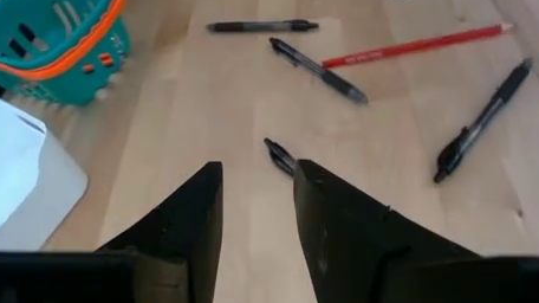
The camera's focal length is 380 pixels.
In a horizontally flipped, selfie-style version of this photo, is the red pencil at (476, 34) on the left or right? left
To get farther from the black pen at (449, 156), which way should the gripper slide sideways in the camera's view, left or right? left
